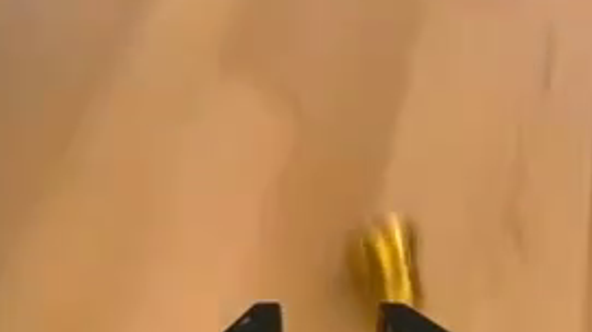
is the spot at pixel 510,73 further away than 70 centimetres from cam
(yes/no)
no
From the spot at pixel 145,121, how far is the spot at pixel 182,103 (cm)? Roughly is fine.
2
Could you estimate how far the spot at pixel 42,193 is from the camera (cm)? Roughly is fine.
31
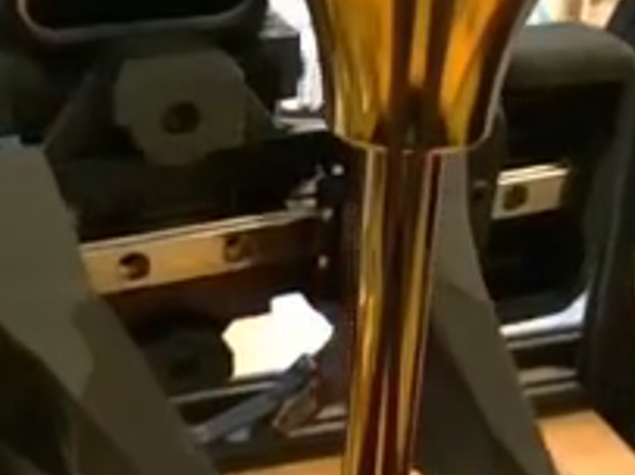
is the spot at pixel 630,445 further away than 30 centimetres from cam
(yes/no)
yes
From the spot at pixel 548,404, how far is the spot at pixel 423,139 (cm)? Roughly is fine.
59
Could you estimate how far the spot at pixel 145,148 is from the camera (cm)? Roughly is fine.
18
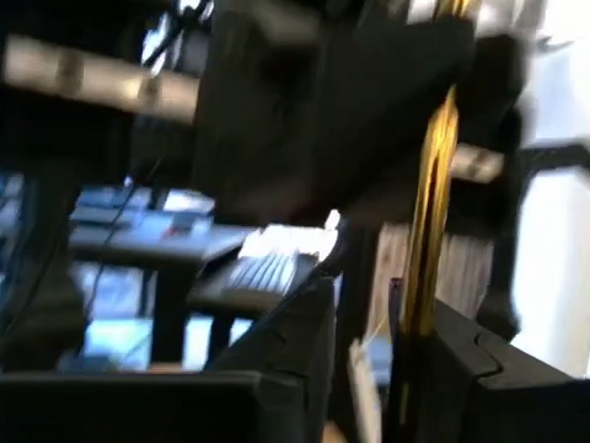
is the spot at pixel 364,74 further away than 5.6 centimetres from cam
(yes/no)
yes
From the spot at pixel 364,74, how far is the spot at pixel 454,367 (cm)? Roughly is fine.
6
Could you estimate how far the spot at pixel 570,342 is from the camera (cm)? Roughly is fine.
271
